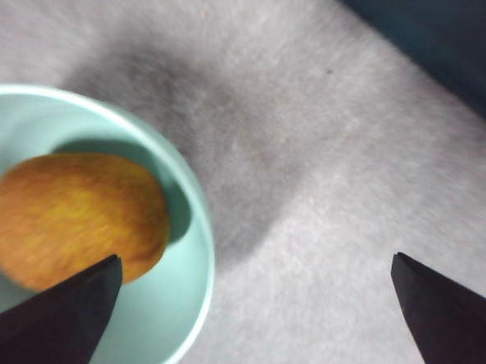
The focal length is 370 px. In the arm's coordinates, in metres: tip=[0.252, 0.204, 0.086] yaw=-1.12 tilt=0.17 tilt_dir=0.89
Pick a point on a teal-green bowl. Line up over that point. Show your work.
Teal-green bowl: at (36, 121)
Where the gripper would land: (266, 212)
Error right in the picture ≈ -0.096 m
Error up in the picture ≈ 0.043 m
Picture right, in the arm's axes = (cos(yaw), sin(yaw)) = (cos(-1.12), sin(-1.12)) = (0.436, -0.900)
Picture up, in the arm's axes = (-sin(yaw), cos(yaw)) = (0.900, 0.436)
Move = error right × picture right + error up × picture up = -0.096 × (0.436, -0.900) + 0.043 × (0.900, 0.436) = (-0.003, 0.105) m
Goal = tip + move = (0.252, 0.204) + (-0.003, 0.105) = (0.249, 0.309) m
Distance to move = √((-0.003)² + 0.105²) = 0.105 m
Lined up before moving (within 0.02 m)? 0.105 ≥ 0.02, so no
